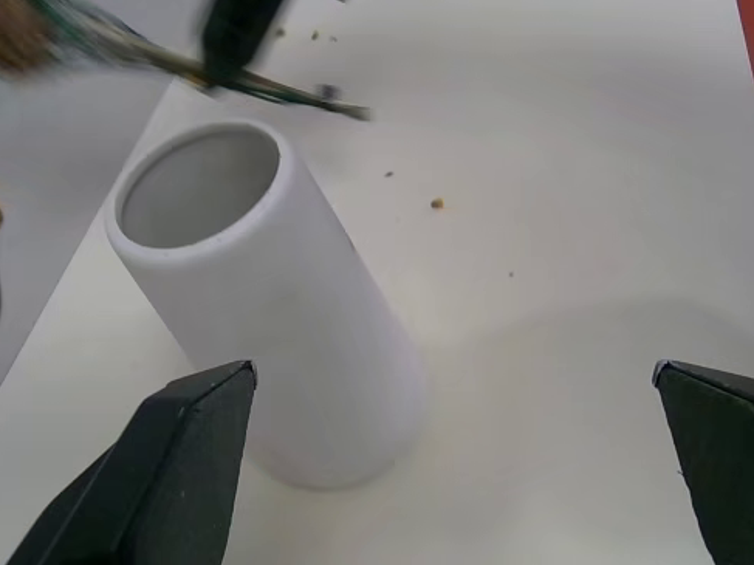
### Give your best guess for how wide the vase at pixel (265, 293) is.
2.5 inches

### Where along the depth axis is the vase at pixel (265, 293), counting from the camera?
6.8 inches

